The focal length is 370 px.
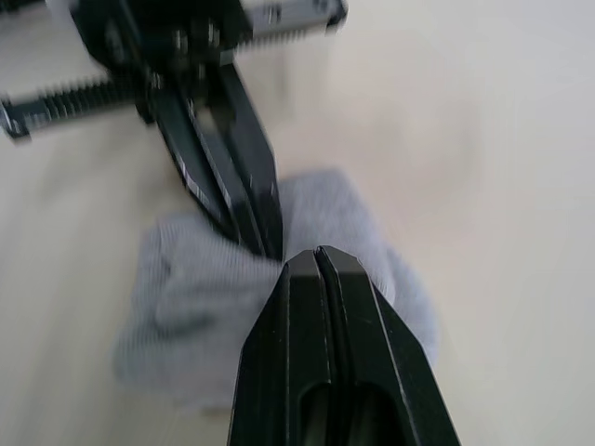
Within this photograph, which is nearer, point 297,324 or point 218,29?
point 297,324

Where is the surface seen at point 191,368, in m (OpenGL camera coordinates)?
(-0.028, -0.040, -0.098)

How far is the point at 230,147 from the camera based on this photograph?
0.12m

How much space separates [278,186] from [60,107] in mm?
75

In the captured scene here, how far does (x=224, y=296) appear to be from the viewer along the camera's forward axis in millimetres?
102

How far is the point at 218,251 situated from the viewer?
0.359 feet

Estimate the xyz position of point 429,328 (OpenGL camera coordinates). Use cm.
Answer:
(4.0, -3.3, -11.1)

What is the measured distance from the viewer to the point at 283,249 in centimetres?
11.6

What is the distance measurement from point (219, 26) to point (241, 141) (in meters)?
0.03

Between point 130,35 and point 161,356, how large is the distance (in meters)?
0.09

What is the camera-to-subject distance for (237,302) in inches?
4.00

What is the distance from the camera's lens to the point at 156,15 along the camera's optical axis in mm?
100

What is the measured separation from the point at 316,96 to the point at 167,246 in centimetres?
11.1

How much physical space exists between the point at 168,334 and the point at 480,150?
15.0 cm

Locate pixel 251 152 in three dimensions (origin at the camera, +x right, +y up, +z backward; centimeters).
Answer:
(-1.5, 2.2, -11.9)

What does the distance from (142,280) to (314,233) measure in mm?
55

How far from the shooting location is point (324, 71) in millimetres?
191

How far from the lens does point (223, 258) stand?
0.11 metres

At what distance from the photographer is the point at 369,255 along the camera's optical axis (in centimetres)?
11.0

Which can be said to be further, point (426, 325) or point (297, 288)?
point (426, 325)

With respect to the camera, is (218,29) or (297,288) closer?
(297,288)
